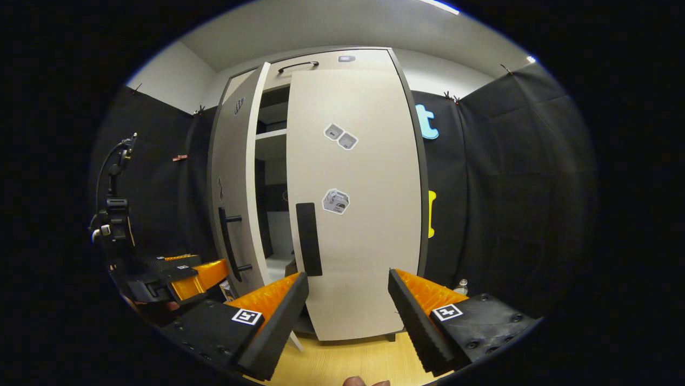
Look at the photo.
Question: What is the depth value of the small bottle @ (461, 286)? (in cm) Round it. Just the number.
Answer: 46

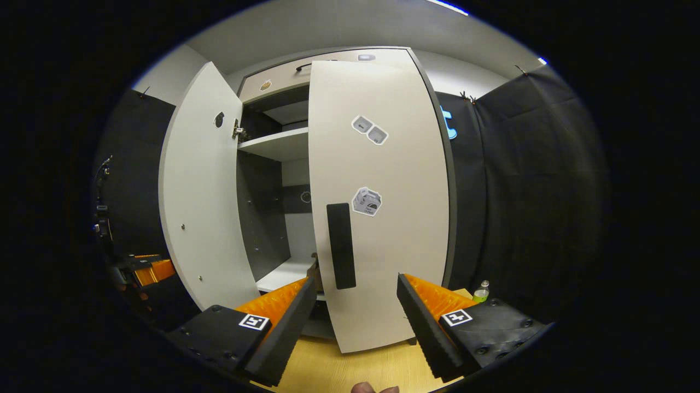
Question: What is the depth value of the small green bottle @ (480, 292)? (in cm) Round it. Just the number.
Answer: 45

